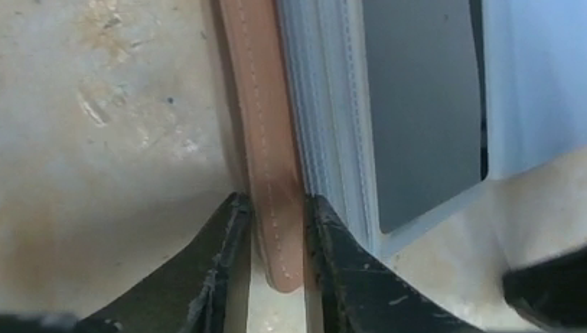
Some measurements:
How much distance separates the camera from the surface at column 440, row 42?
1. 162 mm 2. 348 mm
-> 1.
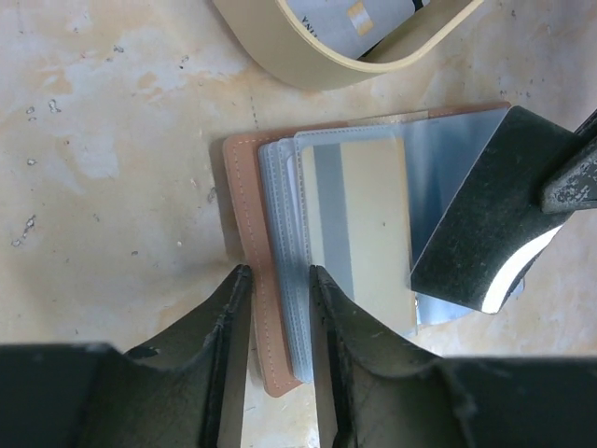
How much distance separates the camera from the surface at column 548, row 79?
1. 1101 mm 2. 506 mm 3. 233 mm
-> 3.
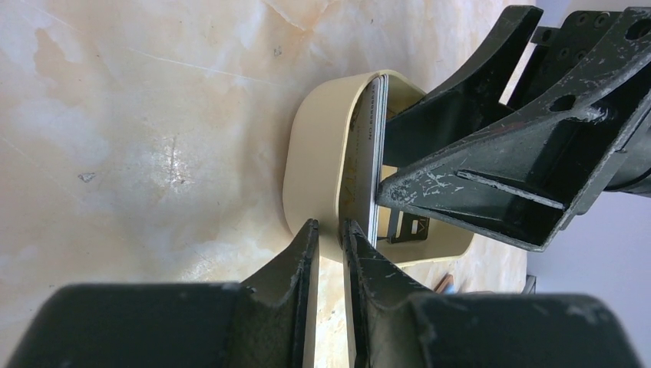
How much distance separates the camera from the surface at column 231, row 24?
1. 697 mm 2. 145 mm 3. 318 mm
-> 2.
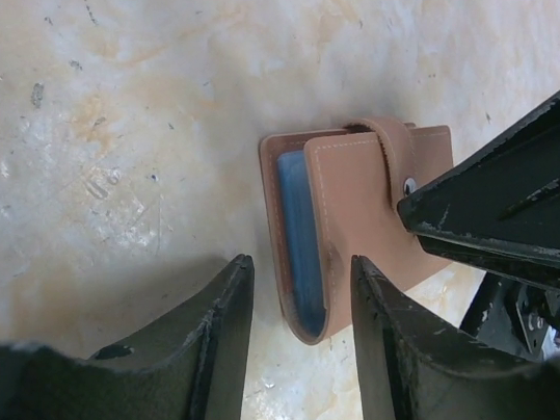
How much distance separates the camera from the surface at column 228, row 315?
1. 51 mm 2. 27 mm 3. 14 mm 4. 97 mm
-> 4.
